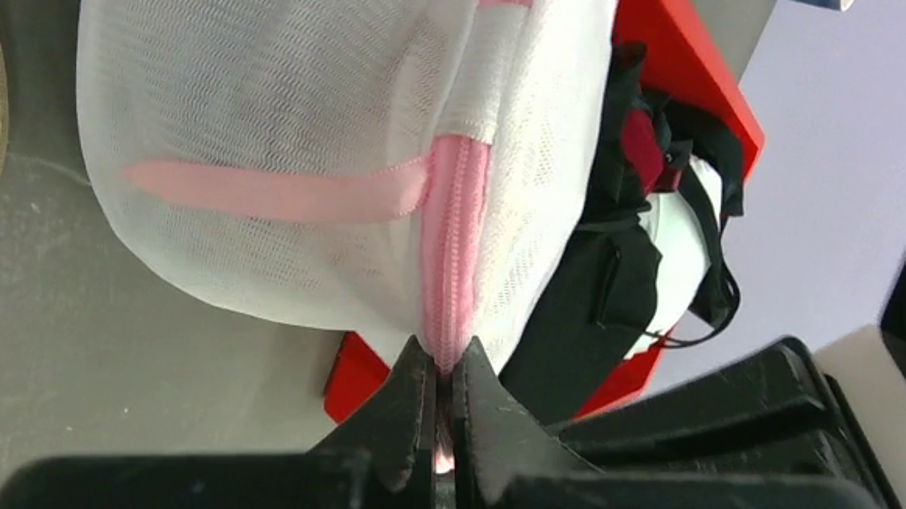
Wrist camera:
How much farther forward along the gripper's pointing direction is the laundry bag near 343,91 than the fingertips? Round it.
3 cm

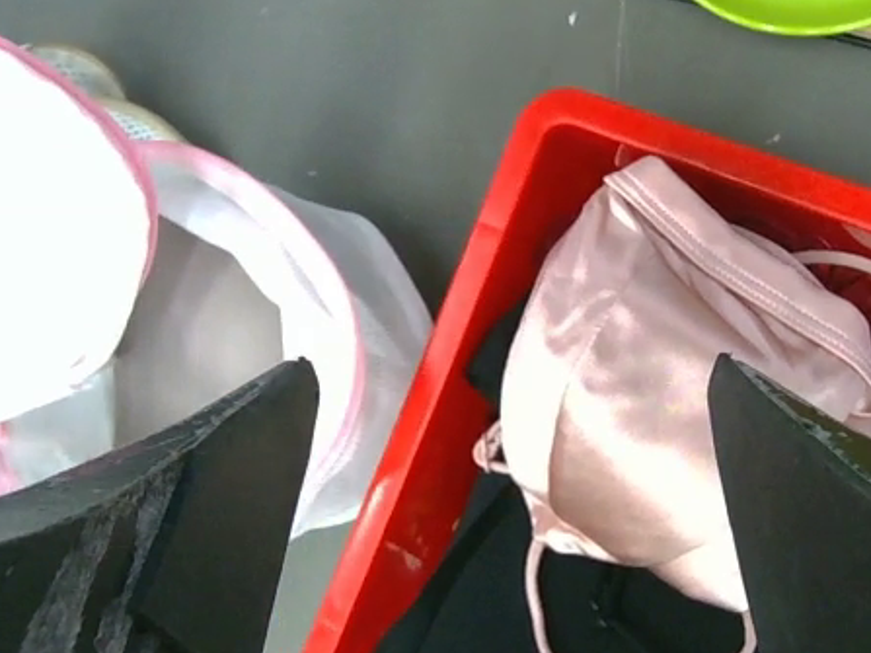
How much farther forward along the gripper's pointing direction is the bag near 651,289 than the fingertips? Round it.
6 cm

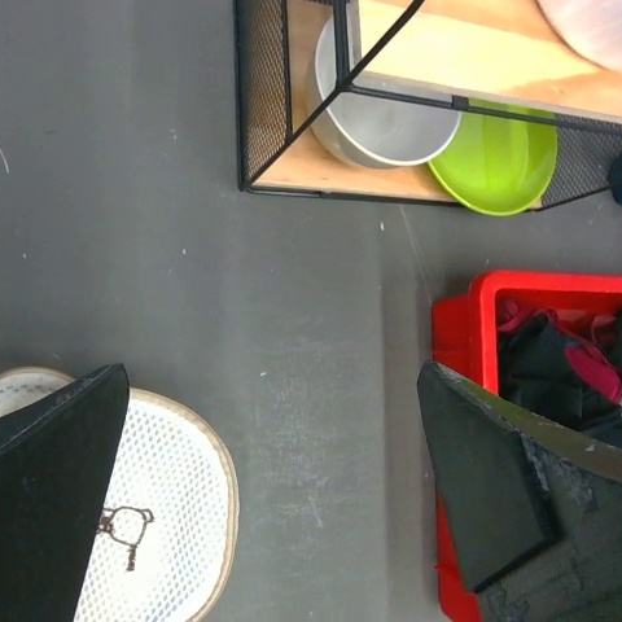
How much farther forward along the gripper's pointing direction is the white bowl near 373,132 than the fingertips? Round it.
28 cm

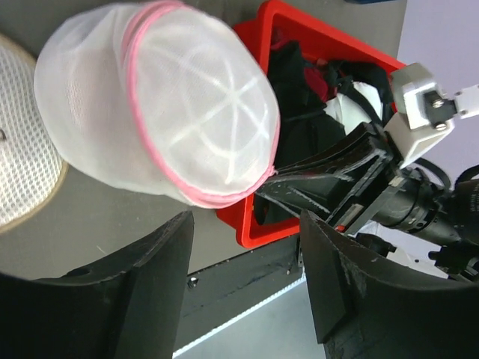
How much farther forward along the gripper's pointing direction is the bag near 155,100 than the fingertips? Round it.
8 cm

